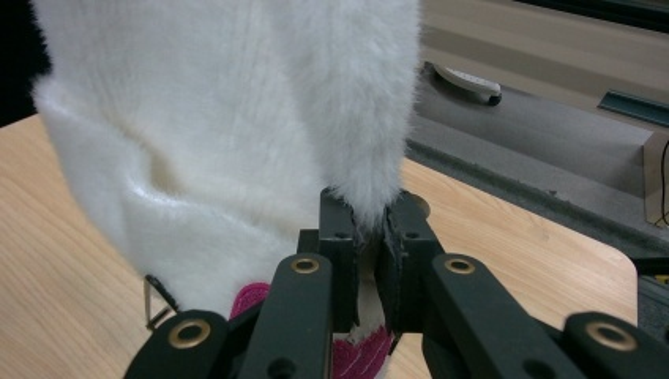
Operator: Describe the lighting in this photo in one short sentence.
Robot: The scene is evenly lit, with a dark patch in the upper left corner.
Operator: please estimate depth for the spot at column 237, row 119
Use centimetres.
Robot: 11.3
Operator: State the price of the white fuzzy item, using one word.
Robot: Unknown
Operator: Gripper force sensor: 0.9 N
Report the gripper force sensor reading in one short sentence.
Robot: The gripper force sensor reads 0.9 N.
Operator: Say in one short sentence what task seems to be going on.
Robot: The gripper seems to be holding or lifting a white fuzzy item over a wooden table.
